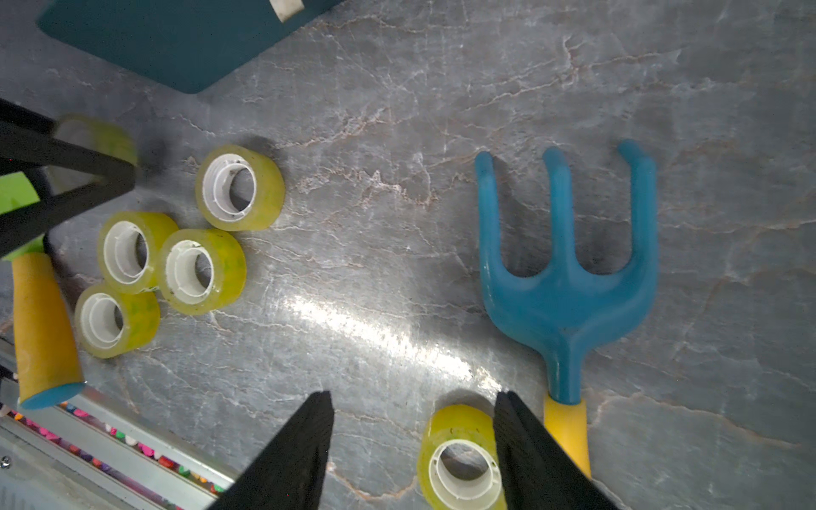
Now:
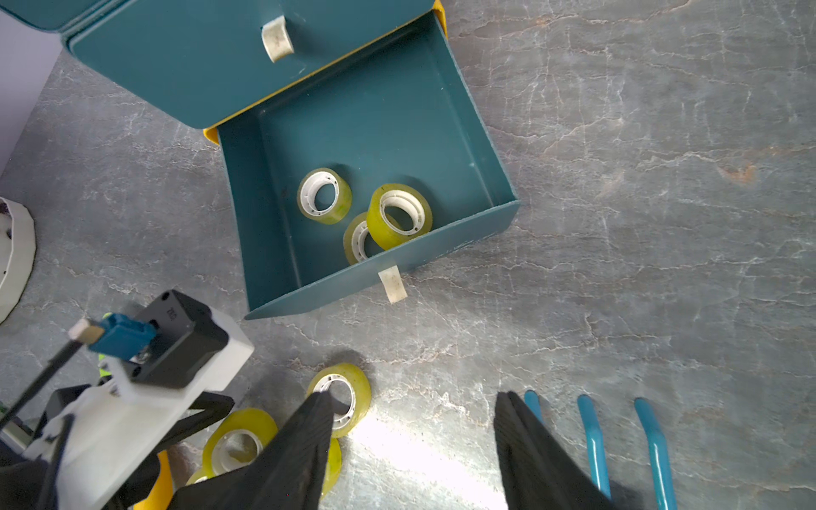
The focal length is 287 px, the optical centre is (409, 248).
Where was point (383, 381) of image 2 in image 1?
[298, 169]
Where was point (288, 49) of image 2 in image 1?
out of view
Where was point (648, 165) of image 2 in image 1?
out of view
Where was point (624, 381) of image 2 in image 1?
[608, 122]
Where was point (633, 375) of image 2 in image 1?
[621, 111]
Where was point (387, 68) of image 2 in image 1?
out of view
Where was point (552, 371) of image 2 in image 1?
[513, 122]
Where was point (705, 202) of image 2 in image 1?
out of view
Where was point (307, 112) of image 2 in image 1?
out of view
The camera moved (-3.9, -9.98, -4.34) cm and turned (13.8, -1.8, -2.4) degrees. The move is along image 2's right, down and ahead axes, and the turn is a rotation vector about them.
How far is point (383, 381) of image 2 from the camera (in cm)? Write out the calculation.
Same point in image 1: (298, 169)
Lens distortion: small, but non-square pixels can throw off triangulation
Depth ~ 22.1 cm
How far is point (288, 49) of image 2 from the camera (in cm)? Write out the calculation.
Same point in image 1: out of view, so can't triangulate
Depth ~ 15.1 cm
